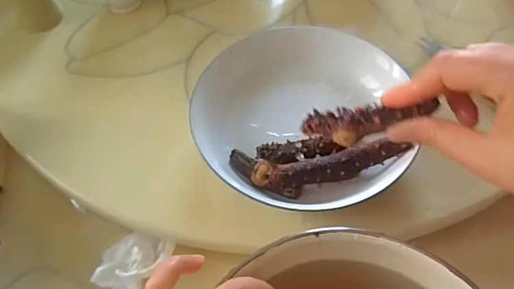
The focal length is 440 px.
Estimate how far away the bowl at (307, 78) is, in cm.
36.8
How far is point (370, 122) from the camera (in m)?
0.261
